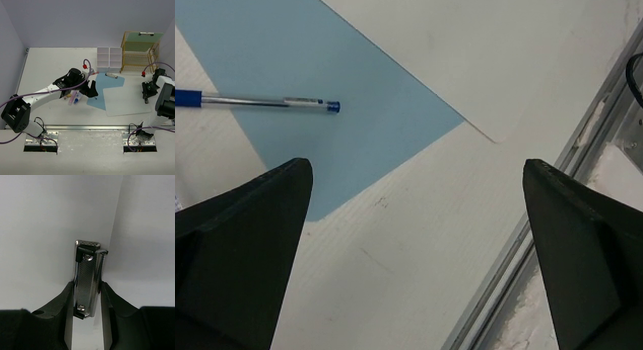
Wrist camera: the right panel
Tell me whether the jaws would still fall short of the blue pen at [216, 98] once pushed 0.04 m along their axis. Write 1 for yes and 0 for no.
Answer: 1
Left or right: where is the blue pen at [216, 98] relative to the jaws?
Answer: Left
